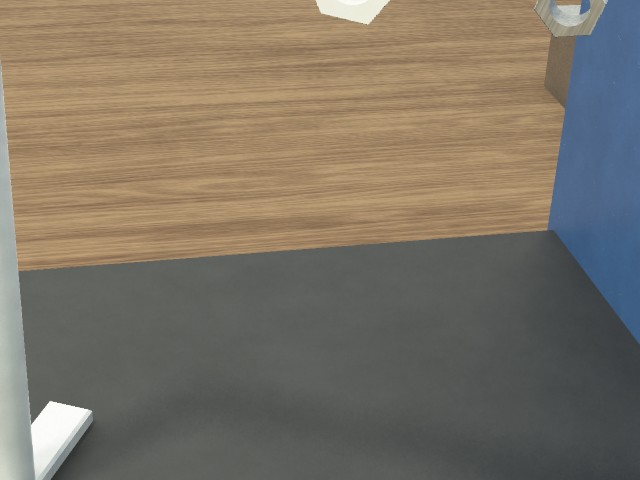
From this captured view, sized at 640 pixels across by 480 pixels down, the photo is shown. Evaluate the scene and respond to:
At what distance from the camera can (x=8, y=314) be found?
713 millimetres

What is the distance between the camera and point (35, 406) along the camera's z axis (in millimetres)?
866

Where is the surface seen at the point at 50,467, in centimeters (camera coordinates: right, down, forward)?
(-16.3, 13.8, 79.9)

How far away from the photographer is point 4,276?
2.298ft

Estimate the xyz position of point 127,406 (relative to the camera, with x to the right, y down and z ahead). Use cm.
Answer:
(-12.7, 11.0, 87.1)

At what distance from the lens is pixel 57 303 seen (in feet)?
3.193

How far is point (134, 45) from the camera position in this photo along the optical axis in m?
3.694

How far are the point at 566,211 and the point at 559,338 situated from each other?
0.486ft

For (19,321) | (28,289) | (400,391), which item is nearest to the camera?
(19,321)

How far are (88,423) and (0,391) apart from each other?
0.394ft

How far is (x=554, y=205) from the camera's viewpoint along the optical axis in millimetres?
1097

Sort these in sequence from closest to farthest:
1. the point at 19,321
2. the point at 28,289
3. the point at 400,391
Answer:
the point at 19,321
the point at 400,391
the point at 28,289

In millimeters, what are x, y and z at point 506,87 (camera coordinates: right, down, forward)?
(502, -411, 3552)

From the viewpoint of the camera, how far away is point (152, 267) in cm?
102.3

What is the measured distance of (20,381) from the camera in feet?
2.425

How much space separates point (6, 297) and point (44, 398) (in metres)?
0.183

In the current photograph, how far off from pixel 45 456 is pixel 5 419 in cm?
6.9

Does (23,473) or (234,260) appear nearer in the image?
(23,473)

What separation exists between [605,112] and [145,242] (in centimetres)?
186.7

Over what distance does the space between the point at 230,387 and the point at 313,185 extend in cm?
213.3

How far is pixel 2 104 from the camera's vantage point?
2.164ft

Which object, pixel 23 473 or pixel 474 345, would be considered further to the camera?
pixel 474 345
